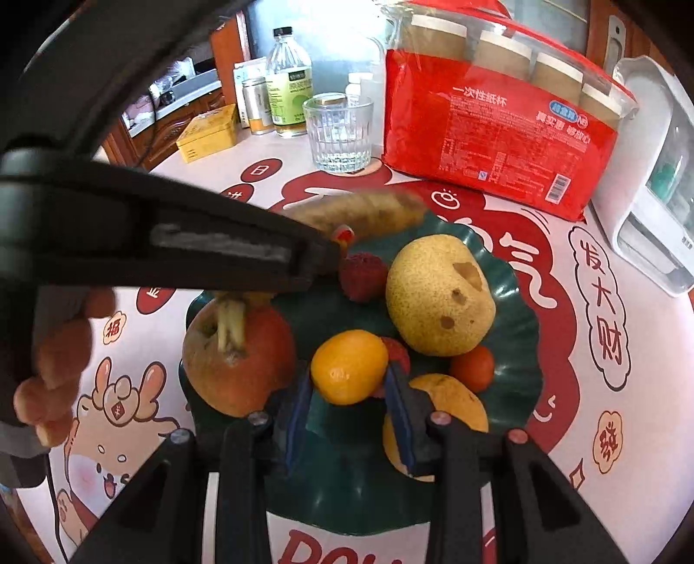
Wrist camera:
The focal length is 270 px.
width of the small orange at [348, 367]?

3.6 cm

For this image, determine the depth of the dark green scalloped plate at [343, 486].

11.8 cm

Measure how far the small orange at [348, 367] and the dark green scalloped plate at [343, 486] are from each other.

7.4 cm

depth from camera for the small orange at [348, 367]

10.8 cm

